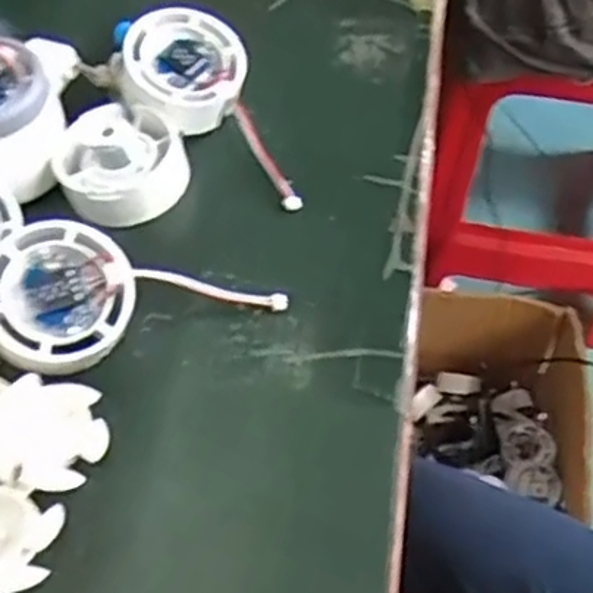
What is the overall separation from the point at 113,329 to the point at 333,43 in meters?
0.208

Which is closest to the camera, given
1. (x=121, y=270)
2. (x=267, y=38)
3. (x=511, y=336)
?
(x=121, y=270)

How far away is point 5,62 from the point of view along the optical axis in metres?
0.373

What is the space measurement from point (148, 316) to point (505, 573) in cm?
27.5

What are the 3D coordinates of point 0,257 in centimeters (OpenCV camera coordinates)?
(-11.0, -1.5, 32.1)

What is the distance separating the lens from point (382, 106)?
0.421 meters

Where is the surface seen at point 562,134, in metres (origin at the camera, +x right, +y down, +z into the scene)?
(0.444, -0.271, 1.423)

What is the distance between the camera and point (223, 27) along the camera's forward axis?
0.403 metres

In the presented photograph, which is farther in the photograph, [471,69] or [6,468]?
[471,69]

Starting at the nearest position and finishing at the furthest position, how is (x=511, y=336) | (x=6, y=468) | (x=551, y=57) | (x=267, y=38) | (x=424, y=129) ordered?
(x=6, y=468) < (x=424, y=129) < (x=267, y=38) < (x=551, y=57) < (x=511, y=336)

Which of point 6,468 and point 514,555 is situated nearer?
point 6,468

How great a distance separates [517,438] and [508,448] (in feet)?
0.050

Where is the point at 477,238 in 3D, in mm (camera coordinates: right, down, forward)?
(232, -74, 1094)

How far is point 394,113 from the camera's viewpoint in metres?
0.416

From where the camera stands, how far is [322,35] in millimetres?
451

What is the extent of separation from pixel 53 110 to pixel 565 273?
2.763 ft

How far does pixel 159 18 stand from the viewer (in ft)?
1.307

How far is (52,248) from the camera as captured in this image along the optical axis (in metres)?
0.327

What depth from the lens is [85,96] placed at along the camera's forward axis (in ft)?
1.337

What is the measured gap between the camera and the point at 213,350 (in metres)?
0.340

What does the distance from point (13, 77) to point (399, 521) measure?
0.244 meters

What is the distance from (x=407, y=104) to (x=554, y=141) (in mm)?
1105

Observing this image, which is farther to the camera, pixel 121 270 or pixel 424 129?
pixel 424 129
